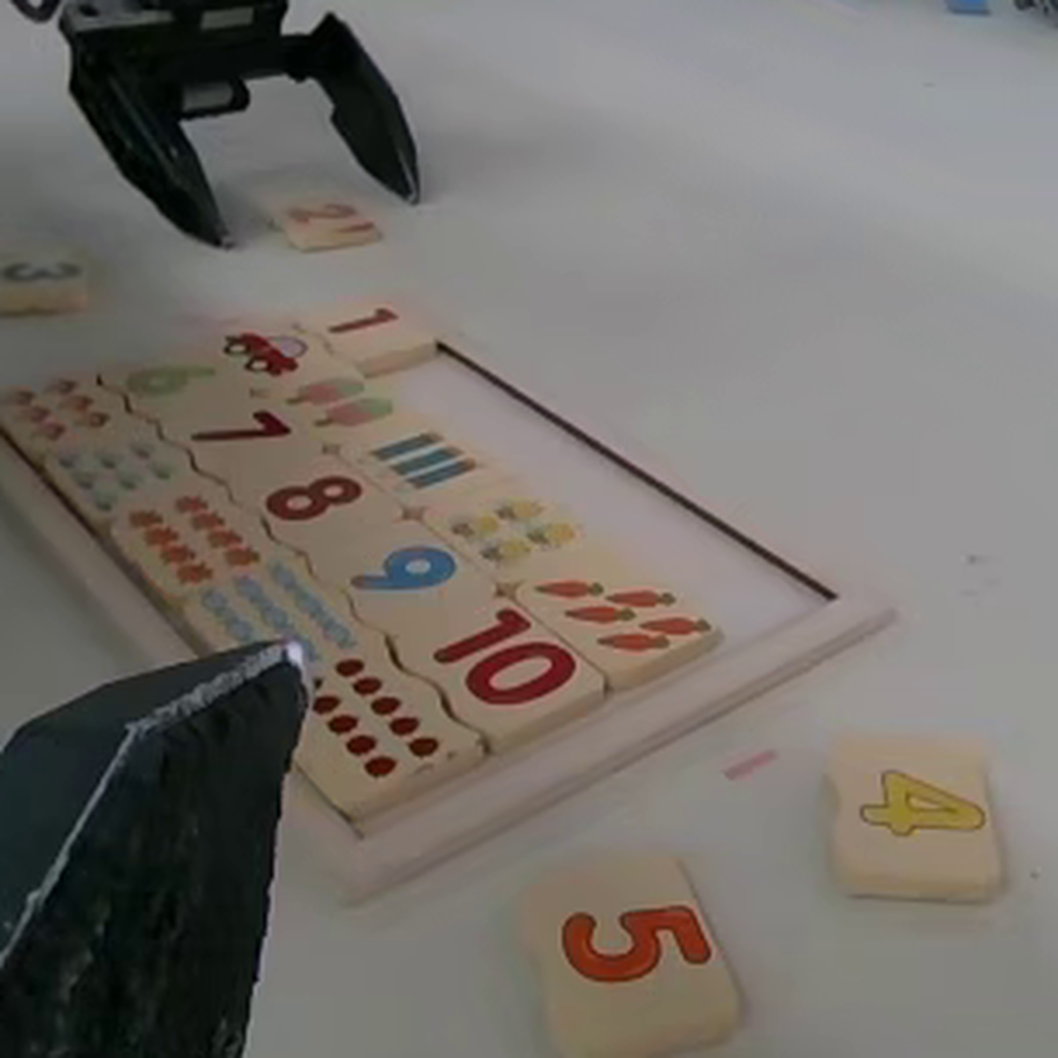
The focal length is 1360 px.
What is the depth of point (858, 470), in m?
0.327
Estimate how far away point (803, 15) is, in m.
0.724
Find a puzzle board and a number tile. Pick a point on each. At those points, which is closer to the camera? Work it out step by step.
Puzzle board: pixel (161, 501), depth: about 29.8 cm
Number tile: pixel (615, 934), depth: about 20.7 cm
Compare the depths: 20.7 < 29.8
Closer: number tile
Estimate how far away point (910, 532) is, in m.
0.306
